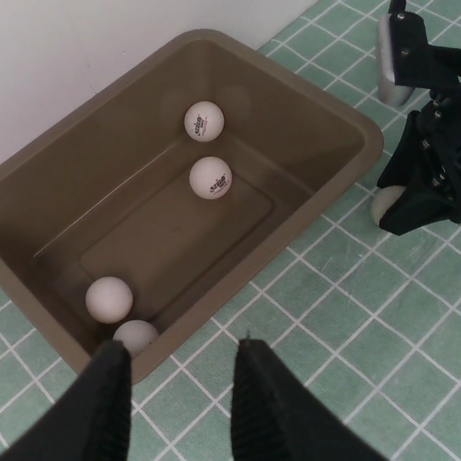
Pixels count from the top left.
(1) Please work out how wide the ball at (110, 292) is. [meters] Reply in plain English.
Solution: The ball at (110, 292) measures 0.039 m across.
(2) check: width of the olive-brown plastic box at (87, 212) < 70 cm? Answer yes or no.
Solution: yes
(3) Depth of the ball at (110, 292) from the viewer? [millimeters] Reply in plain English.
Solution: The depth of the ball at (110, 292) is 487 mm.
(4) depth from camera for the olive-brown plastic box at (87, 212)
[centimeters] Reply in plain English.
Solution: The olive-brown plastic box at (87, 212) has a depth from the camera of 57.4 cm.
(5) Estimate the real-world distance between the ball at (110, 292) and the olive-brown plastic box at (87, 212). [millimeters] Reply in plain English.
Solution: The distance from the ball at (110, 292) to the olive-brown plastic box at (87, 212) is 117 mm.
